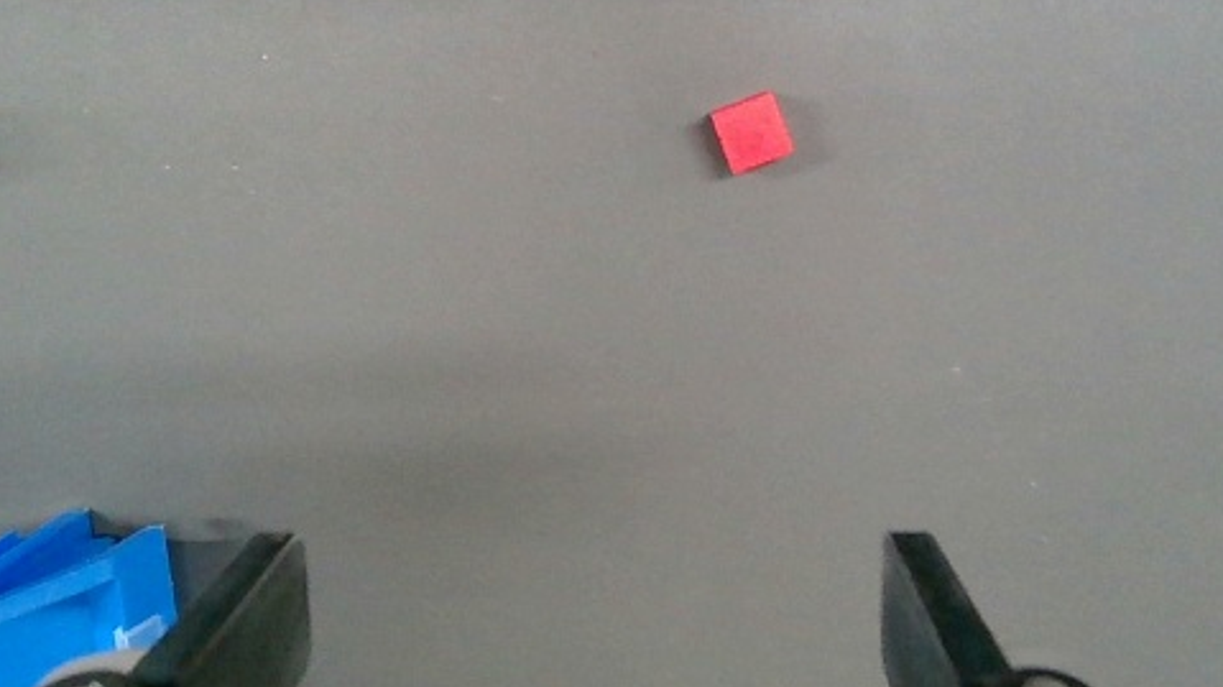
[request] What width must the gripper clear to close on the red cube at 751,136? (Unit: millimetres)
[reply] 39 millimetres.
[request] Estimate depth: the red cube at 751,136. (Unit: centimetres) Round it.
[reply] 56 centimetres.
